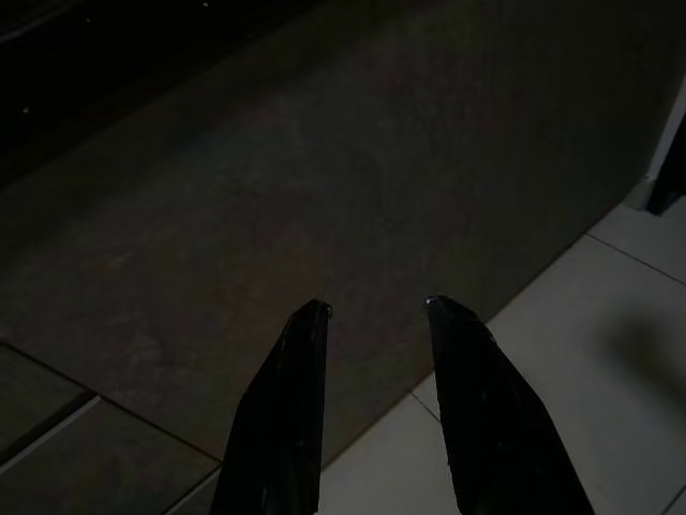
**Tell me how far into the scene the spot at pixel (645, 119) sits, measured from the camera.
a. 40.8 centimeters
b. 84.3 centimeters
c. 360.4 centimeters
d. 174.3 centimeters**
b

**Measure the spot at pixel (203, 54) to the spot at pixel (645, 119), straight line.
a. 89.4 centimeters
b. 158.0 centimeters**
a

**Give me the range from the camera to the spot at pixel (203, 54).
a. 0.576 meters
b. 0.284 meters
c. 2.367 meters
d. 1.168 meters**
b

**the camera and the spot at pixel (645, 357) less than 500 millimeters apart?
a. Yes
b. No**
b

